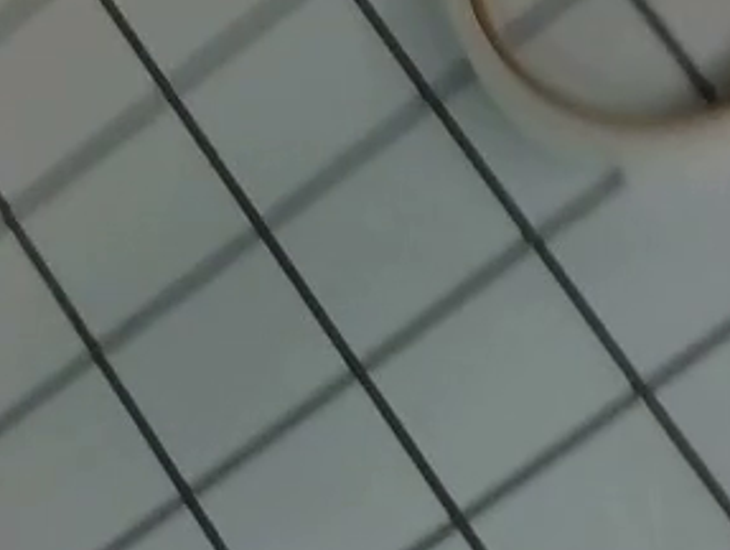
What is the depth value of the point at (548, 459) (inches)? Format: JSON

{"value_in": 13}

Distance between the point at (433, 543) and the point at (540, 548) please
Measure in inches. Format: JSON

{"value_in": 1}

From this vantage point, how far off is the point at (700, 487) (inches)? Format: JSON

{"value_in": 13}

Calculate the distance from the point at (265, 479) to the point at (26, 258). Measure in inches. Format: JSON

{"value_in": 3}

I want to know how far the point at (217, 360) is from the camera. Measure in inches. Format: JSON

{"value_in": 14}

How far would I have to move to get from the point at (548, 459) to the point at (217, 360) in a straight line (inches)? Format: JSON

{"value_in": 3}

